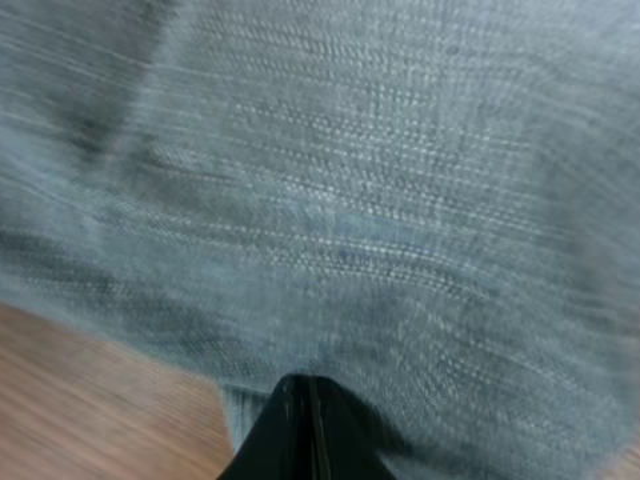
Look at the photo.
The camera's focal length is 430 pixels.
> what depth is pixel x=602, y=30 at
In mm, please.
roughly 81 millimeters
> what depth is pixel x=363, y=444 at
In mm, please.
roughly 64 millimeters
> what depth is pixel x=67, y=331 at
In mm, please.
roughly 136 millimeters
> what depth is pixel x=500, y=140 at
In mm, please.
roughly 91 millimeters
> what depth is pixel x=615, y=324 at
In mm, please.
roughly 94 millimeters
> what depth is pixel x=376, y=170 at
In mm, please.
roughly 98 millimeters
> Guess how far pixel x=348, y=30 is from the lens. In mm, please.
roughly 91 millimeters
